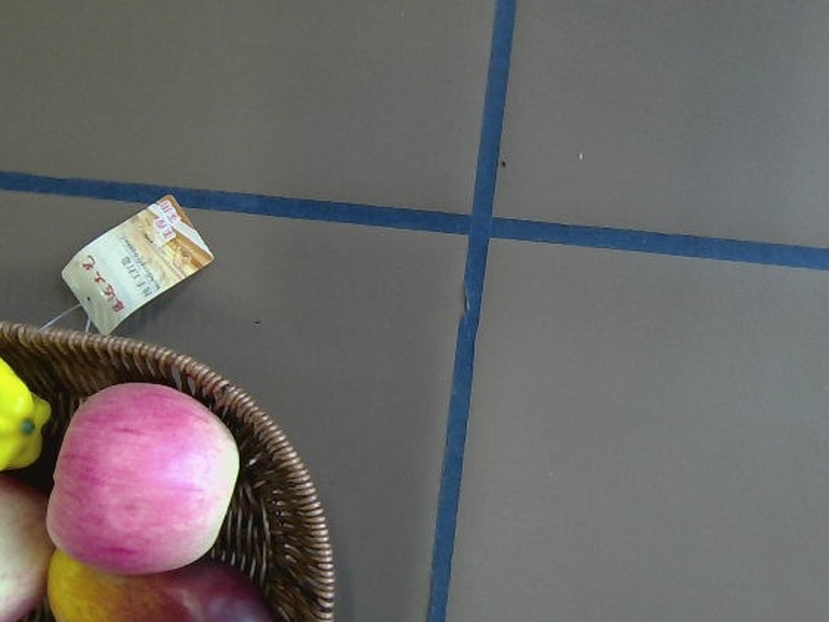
I'm curious how wide the pink apple at pixel (147,461) is. Use cm. Tell me briefly. Answer: The pink apple at pixel (147,461) is roughly 7.1 cm across.
I'm curious how wide the paper tag is. Use cm. Tell me briefly. Answer: The paper tag is roughly 4.2 cm across.
What's the end-to-end length of the paper tag (cm)? Tell me briefly. Answer: The physical length of the paper tag comes to roughly 7.2 cm.
How far away from the viewer does the paper tag sit (cm)? Tell me briefly. Answer: The distance between the lens and the paper tag is 35.2 cm.
Between the paper tag at pixel (130,265) and the pink apple at pixel (147,461), how far is it (cm)? Tell me briefly. Answer: Straight-line distance, the pink apple at pixel (147,461) to the paper tag at pixel (130,265): 12.3 cm.
